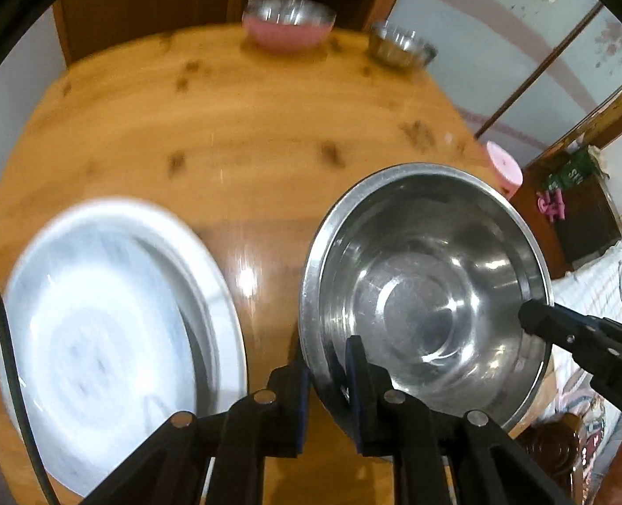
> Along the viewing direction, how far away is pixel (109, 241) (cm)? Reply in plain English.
The z-distance from the camera to pixel (109, 241) is 14.0 cm.
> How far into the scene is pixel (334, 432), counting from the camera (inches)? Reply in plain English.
From the lens, pixel (334, 432) is about 6.2 in away.
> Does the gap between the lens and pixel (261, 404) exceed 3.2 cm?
yes
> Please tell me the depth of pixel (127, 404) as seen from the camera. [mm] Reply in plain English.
Measured from the camera, pixel (127, 404) is 125 mm away.
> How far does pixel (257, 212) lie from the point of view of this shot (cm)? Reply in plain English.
Measured from the camera, pixel (257, 212) is 20.7 cm away.
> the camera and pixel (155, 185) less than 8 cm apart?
no
